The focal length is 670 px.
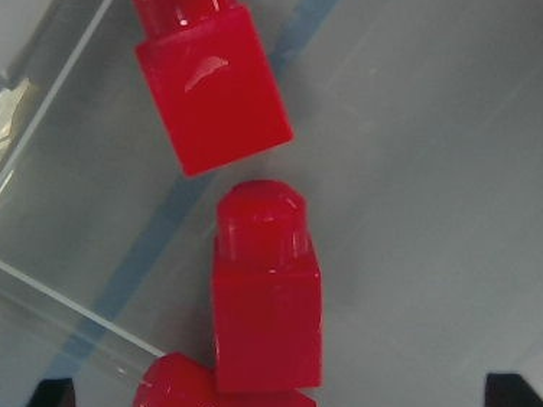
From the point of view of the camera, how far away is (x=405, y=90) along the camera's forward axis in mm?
212

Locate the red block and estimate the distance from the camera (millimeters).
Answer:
(266, 286), 194 millimeters

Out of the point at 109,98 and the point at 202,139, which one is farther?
the point at 109,98

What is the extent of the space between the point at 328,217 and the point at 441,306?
0.169ft

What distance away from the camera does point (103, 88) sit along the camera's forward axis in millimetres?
206

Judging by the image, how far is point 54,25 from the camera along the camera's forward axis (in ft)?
0.65

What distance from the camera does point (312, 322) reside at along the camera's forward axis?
198 millimetres

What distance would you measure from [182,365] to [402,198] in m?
0.09

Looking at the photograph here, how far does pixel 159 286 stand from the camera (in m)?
0.23

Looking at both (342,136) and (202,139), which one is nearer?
(202,139)

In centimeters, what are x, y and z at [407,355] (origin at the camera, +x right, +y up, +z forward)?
(4.8, -5.3, 24.5)

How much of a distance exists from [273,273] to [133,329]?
69 millimetres

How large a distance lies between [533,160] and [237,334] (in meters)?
0.11

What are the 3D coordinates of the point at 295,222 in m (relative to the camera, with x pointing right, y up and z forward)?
(0.007, -0.006, 0.195)

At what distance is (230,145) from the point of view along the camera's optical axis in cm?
17.5

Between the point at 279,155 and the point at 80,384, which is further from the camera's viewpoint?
the point at 80,384

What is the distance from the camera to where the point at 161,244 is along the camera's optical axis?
22.5 cm

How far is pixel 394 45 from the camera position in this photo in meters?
0.21
